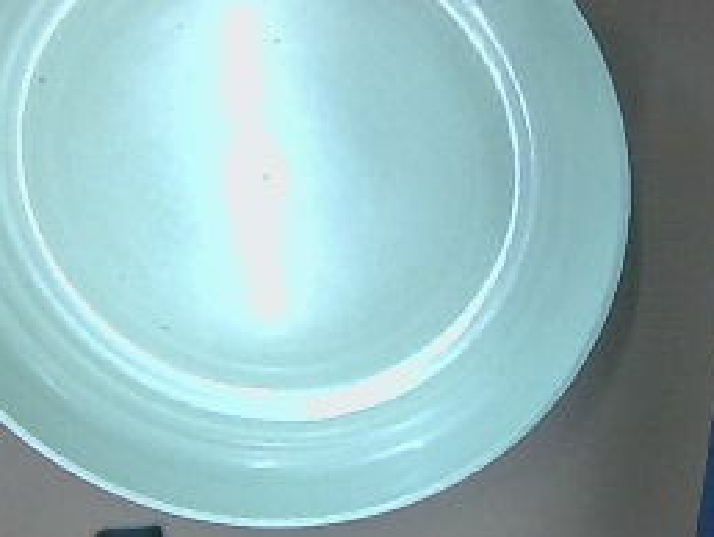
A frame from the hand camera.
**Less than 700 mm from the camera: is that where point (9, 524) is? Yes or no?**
yes

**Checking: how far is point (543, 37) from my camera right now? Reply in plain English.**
I'd estimate 321 mm.

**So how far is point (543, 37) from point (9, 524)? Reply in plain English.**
The distance is about 232 mm.

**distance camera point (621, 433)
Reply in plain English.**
Around 383 mm.

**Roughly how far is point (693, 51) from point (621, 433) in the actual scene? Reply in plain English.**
Approximately 117 mm.

